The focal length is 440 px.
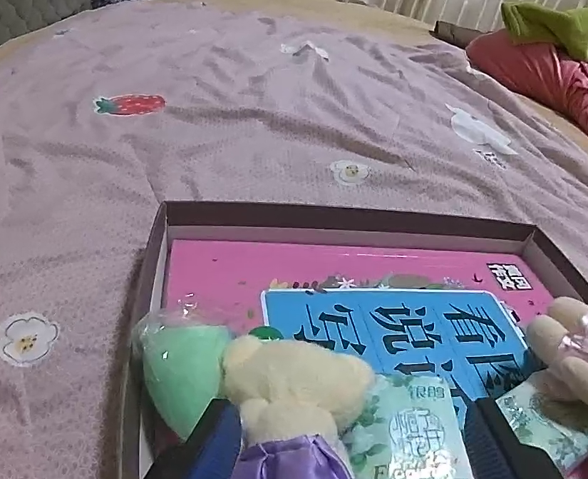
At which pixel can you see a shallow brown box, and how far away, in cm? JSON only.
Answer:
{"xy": [346, 215], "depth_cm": 31.0}

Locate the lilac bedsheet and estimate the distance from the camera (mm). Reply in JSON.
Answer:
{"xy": [147, 150], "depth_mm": 369}

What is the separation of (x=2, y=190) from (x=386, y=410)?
0.32m

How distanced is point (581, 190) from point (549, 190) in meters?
0.09

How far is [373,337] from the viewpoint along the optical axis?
246 millimetres

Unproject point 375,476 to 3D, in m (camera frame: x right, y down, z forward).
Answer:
(0.029, 0.090, 0.147)

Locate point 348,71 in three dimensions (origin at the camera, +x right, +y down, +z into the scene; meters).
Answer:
(0.076, -0.260, 0.637)

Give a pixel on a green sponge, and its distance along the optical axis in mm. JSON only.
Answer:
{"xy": [174, 364], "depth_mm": 169}

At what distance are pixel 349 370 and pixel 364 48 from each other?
0.75m

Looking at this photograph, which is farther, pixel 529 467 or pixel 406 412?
pixel 406 412

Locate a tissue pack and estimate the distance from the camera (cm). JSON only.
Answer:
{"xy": [418, 456], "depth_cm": 15.3}

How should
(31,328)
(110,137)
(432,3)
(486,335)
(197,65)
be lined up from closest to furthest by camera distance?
(31,328) → (486,335) → (110,137) → (197,65) → (432,3)

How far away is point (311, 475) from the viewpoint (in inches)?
4.73

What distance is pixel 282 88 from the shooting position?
51.7 centimetres

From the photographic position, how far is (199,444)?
9.1 centimetres

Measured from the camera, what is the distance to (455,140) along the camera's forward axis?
0.51 m

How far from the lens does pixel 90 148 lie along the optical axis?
35.5 cm

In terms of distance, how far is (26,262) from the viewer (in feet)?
0.79

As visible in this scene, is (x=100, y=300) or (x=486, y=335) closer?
(x=100, y=300)

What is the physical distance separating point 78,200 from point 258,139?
181mm

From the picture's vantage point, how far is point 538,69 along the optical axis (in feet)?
2.85
